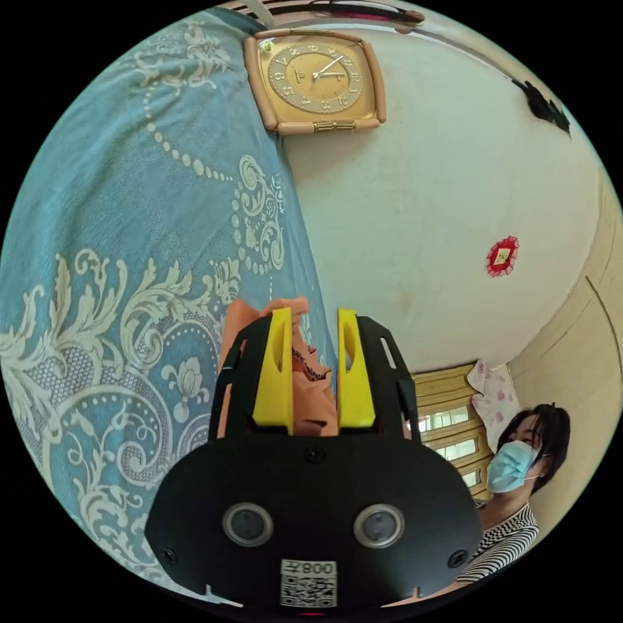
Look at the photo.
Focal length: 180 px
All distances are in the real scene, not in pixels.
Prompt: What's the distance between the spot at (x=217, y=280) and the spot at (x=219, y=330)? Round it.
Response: 0.06 metres.

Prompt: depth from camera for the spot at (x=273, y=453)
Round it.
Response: 0.05 metres.

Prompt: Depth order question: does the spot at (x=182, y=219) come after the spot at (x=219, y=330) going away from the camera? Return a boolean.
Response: False

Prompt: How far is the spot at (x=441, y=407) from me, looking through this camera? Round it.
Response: 1.49 metres.

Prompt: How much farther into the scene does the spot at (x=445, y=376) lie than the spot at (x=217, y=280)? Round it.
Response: 1.49 metres.

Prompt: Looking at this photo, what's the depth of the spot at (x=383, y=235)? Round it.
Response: 0.69 metres.

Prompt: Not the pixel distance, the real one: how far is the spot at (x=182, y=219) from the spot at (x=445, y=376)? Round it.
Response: 2.37 metres.

